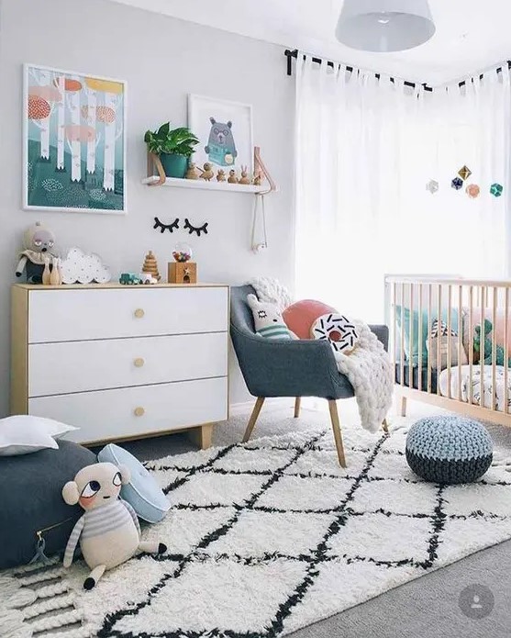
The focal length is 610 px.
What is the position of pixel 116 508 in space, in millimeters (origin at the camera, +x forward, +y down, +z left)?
(1789, 554, 409)

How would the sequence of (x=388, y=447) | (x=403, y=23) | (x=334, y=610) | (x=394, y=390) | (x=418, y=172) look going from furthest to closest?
(x=418, y=172) > (x=394, y=390) > (x=388, y=447) > (x=403, y=23) > (x=334, y=610)

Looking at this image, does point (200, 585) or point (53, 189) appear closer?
point (200, 585)

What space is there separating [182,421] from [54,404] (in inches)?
23.1

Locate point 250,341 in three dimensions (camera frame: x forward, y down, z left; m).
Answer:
(2.81, 0.10, 0.02)

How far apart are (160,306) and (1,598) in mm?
1387

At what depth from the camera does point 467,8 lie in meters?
3.19

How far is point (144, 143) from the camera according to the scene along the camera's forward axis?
3.11 metres

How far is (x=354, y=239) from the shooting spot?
12.8 feet

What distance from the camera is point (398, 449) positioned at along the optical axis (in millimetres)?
2807

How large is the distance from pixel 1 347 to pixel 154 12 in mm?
1850

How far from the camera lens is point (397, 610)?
1.50 metres

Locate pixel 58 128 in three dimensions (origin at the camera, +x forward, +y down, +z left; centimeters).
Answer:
(287, -90, 93)

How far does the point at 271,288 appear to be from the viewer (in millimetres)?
3273

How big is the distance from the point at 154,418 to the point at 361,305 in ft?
5.76

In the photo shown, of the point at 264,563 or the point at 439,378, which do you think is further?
the point at 439,378

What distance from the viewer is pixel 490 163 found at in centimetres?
388

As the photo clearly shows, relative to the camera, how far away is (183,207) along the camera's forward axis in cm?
328

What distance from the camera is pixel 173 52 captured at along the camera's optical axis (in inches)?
126

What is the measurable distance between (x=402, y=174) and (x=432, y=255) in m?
0.60

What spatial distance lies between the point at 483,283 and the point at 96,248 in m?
1.86

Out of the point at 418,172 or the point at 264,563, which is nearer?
the point at 264,563

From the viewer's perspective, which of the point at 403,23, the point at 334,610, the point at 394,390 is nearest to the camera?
the point at 334,610
